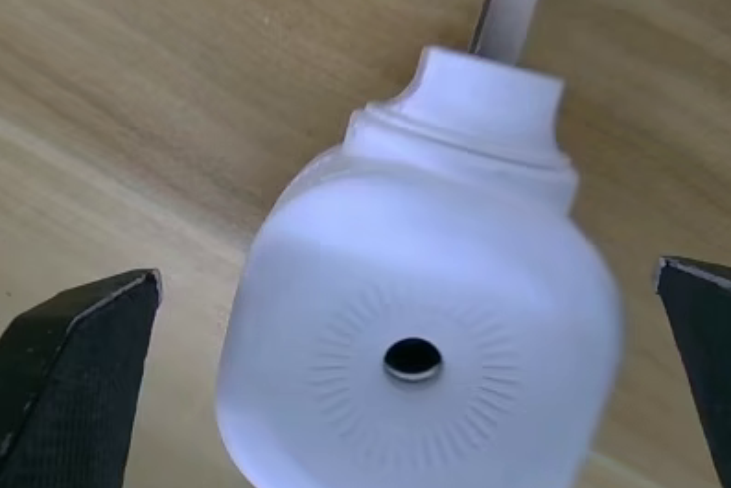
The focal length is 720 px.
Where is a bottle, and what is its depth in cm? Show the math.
Pixel: (420, 348)
Edge pixels: (281, 197), (618, 293)
Apparent span = √((618 - 281)² + (293 - 197)²) = 350 px
Physical span ≈ 4.6 cm
Depth = focal length · physical span / apparent span = 720 · 4.6 / 350 = 9.5 cm
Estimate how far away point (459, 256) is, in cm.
8.9
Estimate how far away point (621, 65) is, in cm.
12.8
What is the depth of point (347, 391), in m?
0.094
